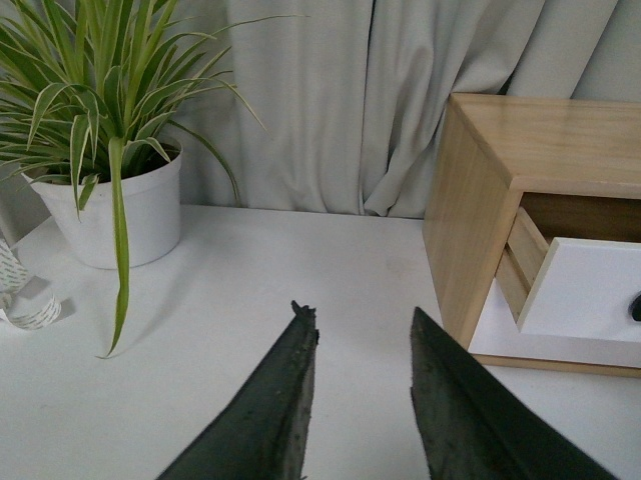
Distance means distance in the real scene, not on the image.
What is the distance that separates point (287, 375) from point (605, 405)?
436 mm

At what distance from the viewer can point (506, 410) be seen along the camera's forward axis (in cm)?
6.6

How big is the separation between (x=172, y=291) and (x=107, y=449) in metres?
0.198

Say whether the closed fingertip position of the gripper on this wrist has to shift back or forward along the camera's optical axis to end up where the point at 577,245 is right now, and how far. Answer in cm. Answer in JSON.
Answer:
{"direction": "forward", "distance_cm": 14.1}

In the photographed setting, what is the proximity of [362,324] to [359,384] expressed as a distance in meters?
0.084

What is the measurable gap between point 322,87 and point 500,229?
333 mm

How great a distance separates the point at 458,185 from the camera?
17.54 inches

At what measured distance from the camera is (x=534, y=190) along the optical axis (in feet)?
0.982

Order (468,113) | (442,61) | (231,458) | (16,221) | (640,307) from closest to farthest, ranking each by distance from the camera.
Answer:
(231,458) < (640,307) < (468,113) < (442,61) < (16,221)

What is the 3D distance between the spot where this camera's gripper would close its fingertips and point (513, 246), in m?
0.258

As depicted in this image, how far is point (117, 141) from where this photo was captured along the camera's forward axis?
0.398m

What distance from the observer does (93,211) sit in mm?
455

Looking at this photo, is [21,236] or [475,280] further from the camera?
[21,236]

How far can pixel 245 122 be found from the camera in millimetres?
576

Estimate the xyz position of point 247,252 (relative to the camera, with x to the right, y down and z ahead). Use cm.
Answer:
(-10.3, 1.0, 57.1)

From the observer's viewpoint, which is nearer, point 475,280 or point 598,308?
point 598,308

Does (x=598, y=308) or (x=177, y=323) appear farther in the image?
(x=177, y=323)

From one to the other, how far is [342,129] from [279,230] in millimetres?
179

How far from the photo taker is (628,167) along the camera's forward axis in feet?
1.050

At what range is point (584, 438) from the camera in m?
0.352

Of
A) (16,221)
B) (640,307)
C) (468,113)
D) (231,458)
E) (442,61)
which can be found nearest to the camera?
(231,458)

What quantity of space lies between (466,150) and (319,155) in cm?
24.6

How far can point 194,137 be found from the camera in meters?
0.611

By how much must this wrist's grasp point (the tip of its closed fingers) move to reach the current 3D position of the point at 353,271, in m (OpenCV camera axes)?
(0.034, 0.017, 0.442)

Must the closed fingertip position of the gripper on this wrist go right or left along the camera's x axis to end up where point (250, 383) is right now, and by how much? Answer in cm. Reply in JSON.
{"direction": "left", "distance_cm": 2.3}

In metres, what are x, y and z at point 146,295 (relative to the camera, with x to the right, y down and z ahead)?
(-0.210, 0.061, 0.482)

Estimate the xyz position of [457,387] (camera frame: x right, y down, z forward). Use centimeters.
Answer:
(2.4, 2.5, 7.1)
